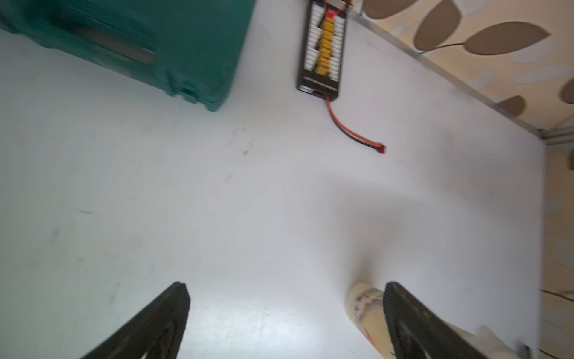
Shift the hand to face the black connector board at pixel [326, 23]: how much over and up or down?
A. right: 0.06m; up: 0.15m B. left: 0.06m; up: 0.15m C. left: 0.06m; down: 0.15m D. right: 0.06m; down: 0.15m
A.
